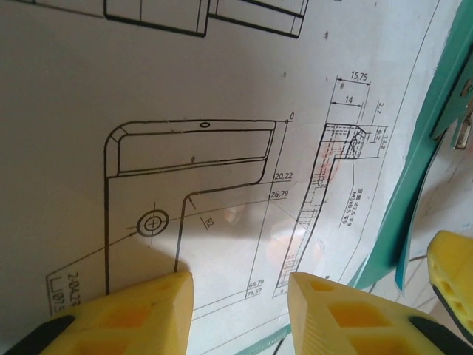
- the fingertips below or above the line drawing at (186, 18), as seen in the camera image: below
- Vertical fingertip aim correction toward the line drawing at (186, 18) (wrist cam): up
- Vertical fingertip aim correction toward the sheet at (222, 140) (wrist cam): up
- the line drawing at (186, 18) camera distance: 2 inches
